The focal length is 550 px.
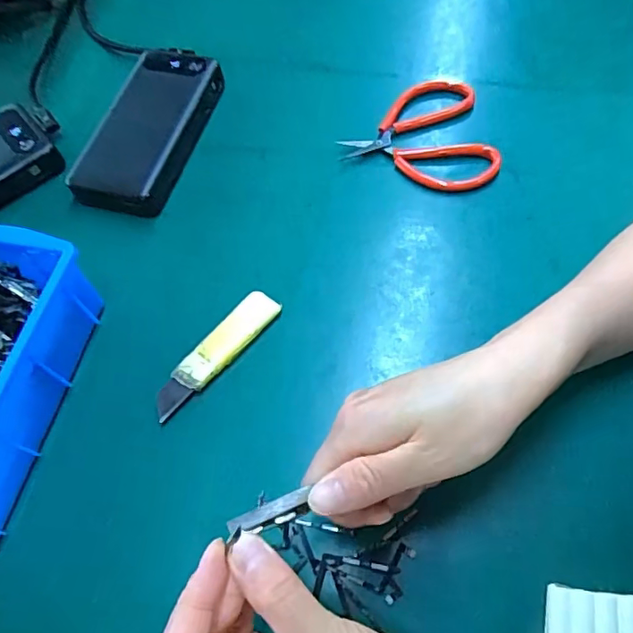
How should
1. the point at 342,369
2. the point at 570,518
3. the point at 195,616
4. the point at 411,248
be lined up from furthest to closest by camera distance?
the point at 411,248 > the point at 342,369 > the point at 570,518 > the point at 195,616

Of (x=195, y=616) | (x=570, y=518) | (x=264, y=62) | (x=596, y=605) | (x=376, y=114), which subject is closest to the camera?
(x=195, y=616)

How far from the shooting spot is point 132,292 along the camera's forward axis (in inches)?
16.43

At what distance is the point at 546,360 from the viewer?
24.9 centimetres

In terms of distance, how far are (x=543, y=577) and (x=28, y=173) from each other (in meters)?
0.476

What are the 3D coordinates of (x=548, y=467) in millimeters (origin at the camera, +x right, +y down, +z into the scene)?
(137, 89, 313)

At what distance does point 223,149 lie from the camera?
473 millimetres

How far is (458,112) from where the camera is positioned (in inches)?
17.85

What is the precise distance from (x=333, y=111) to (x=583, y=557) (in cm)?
38.1

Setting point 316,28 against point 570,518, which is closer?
point 570,518

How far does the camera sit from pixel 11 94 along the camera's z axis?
0.588 metres

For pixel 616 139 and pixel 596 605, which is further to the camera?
pixel 616 139

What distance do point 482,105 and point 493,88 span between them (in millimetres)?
25

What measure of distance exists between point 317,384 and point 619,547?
0.196 metres

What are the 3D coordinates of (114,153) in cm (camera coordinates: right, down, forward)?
(-15.6, -12.6, 43.8)

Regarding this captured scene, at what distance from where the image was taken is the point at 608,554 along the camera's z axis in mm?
284

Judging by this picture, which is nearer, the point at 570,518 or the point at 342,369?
the point at 570,518

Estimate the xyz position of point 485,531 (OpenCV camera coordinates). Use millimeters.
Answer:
(97, 123, 303)

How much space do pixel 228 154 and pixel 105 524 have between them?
0.992 feet

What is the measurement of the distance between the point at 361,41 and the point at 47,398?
1.386ft

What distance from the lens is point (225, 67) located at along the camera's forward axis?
1.683ft

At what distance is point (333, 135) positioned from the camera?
1.498 ft

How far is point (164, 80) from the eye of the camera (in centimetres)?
47.6
